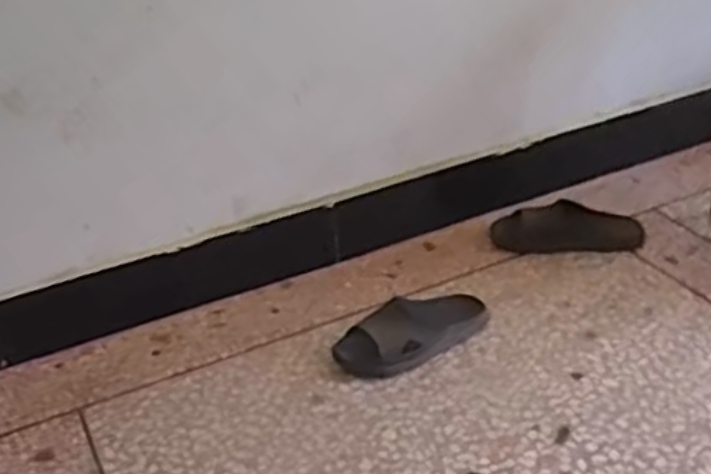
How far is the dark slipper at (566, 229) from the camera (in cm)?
163.1
